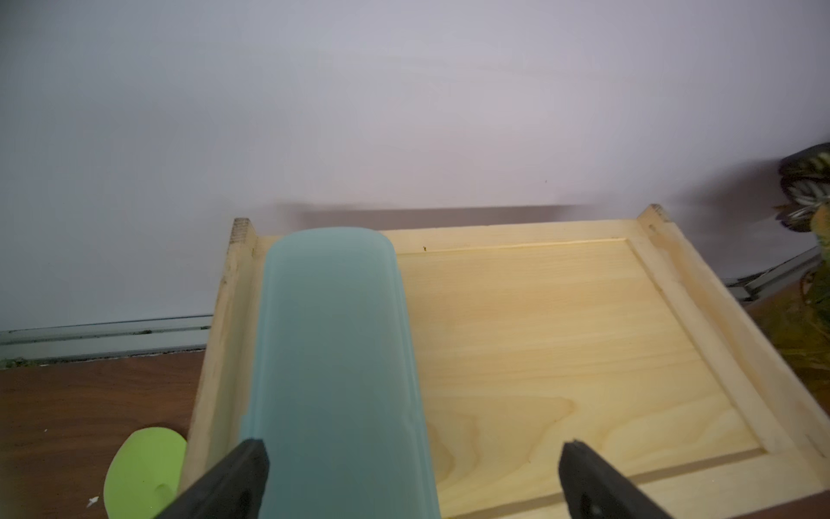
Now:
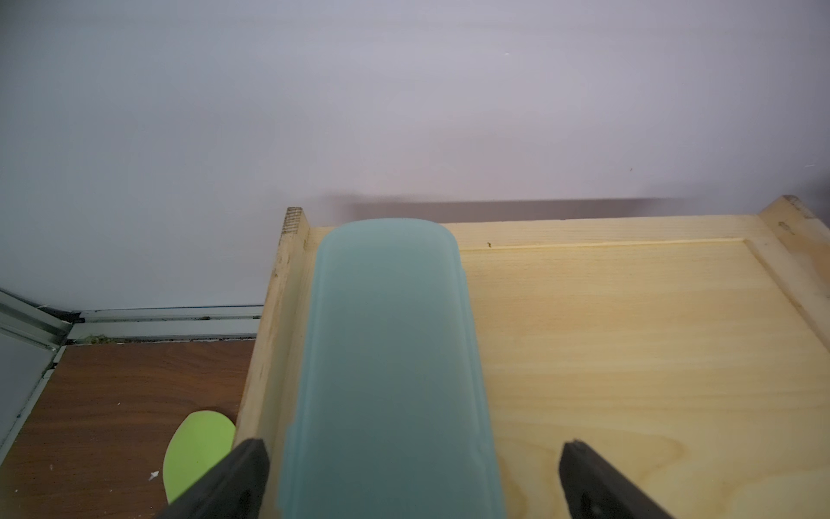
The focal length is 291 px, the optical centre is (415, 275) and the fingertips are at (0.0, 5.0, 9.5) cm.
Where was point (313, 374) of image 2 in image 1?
[266, 367]
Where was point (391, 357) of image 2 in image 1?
[335, 349]
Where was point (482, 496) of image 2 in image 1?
[411, 452]
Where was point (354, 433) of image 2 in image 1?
[304, 414]
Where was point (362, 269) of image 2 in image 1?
[308, 274]
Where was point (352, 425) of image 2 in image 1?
[302, 408]
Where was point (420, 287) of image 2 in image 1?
[360, 288]
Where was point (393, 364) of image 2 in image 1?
[337, 354]
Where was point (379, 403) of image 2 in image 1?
[325, 388]
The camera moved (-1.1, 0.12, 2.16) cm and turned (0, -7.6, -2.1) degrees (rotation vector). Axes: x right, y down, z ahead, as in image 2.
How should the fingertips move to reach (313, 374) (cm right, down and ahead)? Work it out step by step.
Match in image 1: (266, 367)
Lens distortion: small, but non-square pixels can throw off triangulation
Estimated depth ≈ 11.2 cm
Right of the camera ≈ -3.9 cm
Down from the camera ≈ 3.5 cm
From the fingertips = (right, down, depth) − fingertips = (-3.9, 3.5, 11.2) − (0.0, 5.0, 9.5) = (-3.9, -1.5, 1.7) cm
Between the fingers? no
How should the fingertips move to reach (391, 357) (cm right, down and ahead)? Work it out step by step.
Match in image 1: (335, 349)
Lens distortion: small
With the camera's turn undone = (335, 349) rotated by (0, 7.6, 2.1) degrees = (373, 345)
Disparity in x = 373 − 391 = -18 px
Pixels from centre = 373 − 415 = -42 px
Depth = (focal length × move right − pixels from centre × move ahead) / disparity = (291 × (-1.1) − (-42) × 2.16) / (-18) = (-320.1 − (-90.72)) / (-18) = -229.38 / (-18) = 12.7 cm
Right of the camera ≈ -1.0 cm
Down from the camera ≈ 3.3 cm
From the fingertips = (right, down, depth) − fingertips = (-1.0, 3.3, 12.7) − (0.0, 5.0, 9.5) = (-1.0, -1.7, 3.2) cm
Between the fingers? no
